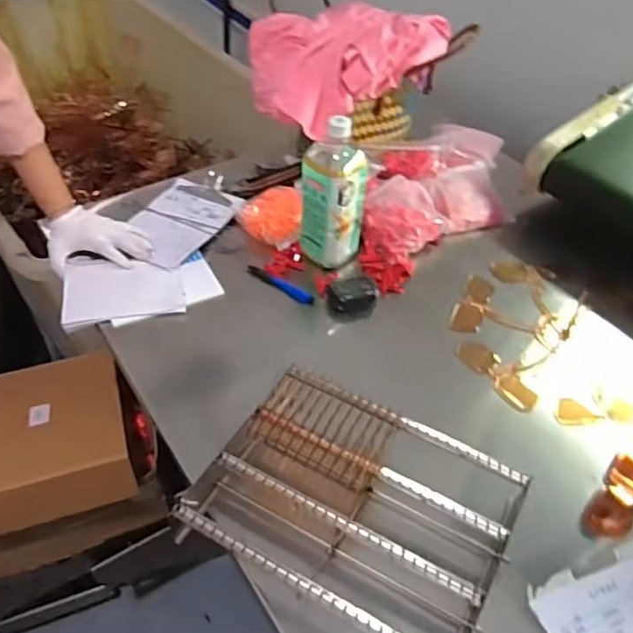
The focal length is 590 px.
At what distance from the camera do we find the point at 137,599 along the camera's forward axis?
4.345 ft

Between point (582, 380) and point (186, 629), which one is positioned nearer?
point (582, 380)

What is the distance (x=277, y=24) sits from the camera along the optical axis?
1.04 meters

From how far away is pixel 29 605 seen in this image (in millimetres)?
1166

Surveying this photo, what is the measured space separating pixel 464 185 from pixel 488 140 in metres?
0.17

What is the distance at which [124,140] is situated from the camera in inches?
62.06

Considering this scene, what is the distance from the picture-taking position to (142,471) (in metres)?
0.97

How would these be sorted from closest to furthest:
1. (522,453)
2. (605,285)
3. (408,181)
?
(522,453), (605,285), (408,181)

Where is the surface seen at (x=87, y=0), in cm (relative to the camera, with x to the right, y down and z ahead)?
(-77.4, -104.3, 208.3)

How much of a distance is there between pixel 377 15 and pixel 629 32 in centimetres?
50.5

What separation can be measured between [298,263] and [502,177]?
0.49 metres

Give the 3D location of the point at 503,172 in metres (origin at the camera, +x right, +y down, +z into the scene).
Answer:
(0.361, -0.272, 1.216)

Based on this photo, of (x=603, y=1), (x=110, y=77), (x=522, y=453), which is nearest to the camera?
(x=522, y=453)

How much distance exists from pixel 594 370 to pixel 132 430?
726mm

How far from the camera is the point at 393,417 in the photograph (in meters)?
0.68

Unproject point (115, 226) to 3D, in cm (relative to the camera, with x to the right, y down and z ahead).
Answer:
(-32.9, -14.1, 97.2)

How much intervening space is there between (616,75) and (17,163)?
109.2 centimetres

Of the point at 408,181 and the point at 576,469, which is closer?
the point at 576,469

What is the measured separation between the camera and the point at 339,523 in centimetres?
58.5

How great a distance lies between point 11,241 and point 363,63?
2.386 ft

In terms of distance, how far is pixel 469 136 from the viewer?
117.4 centimetres

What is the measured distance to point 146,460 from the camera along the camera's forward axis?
985mm

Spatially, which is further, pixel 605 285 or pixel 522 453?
pixel 605 285
